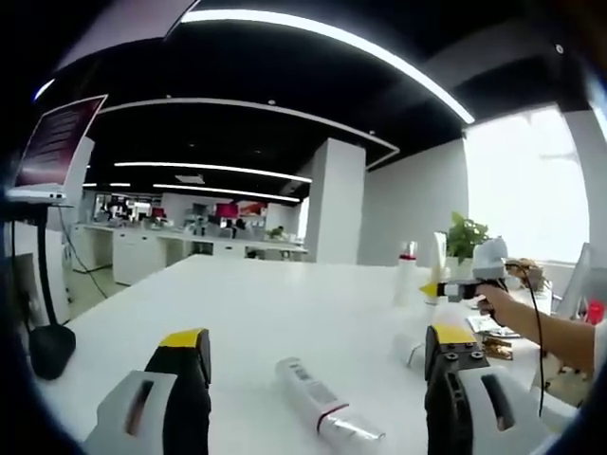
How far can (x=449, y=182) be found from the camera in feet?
7.227

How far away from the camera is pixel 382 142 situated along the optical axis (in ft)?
9.342

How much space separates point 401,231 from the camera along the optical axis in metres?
3.113

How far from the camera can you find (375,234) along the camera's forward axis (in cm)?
383.0

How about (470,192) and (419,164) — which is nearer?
(470,192)

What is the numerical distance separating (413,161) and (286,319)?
340.7 cm

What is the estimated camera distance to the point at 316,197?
3139 mm

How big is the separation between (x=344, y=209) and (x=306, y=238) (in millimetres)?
798

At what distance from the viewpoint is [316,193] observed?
124.23 inches

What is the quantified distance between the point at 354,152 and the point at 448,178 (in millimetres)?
1567

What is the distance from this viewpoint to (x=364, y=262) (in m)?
4.076

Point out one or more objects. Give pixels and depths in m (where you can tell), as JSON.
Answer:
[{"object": "red band", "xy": [332, 410]}, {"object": "red cap", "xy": [408, 257], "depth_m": 0.466}, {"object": "white table", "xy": [256, 313], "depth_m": 0.344}, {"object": "stand", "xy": [45, 349]}, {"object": "raised laptop", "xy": [57, 142]}]

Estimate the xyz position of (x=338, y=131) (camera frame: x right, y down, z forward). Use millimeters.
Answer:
(386, -1704, 2831)

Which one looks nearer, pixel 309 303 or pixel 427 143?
pixel 309 303

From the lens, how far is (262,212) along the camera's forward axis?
5104 millimetres

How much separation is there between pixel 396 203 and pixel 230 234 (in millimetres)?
3445

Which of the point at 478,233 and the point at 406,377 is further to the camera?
the point at 478,233

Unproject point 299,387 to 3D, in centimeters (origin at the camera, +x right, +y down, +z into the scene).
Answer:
(-1.2, 12.2, 13.2)
